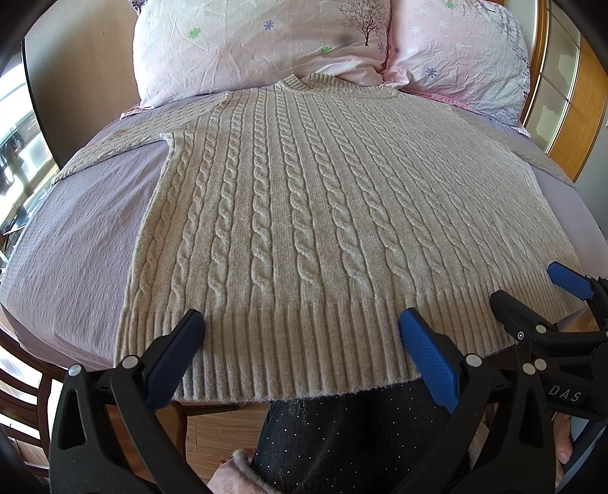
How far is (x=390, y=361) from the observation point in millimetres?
101

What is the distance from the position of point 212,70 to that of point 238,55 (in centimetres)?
5.7

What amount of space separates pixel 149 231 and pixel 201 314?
0.08 meters

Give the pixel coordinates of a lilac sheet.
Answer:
[76, 236]

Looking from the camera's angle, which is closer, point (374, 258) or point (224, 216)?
point (374, 258)

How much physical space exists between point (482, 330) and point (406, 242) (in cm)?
7.8

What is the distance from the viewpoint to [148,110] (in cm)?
37.6

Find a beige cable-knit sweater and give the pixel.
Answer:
(304, 212)

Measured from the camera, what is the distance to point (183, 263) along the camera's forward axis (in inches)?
5.24

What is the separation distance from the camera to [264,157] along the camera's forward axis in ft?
0.66

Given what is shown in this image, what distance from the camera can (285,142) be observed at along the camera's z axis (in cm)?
21.9

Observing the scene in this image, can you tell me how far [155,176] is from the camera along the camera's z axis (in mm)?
201

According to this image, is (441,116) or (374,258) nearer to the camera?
(374,258)

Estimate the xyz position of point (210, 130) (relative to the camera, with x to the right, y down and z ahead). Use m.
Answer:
(-0.112, -0.143, 0.240)

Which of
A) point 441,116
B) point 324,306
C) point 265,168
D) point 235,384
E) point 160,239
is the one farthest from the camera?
point 441,116

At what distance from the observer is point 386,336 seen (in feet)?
0.36

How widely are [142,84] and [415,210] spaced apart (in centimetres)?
57.6

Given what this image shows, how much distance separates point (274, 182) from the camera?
17.9 centimetres

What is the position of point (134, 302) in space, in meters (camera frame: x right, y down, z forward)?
(-0.102, 0.032, 0.112)
